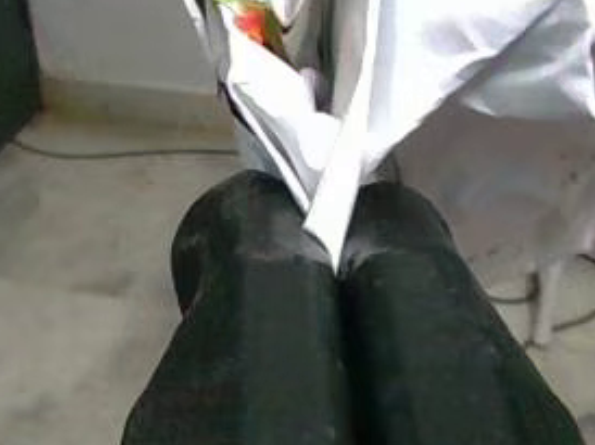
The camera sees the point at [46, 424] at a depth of 1030mm.
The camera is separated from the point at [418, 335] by 67mm.
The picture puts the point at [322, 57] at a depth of 104mm.
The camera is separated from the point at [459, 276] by 73mm.
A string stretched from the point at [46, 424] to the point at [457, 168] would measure 1001mm.
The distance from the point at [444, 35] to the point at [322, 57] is 16mm.
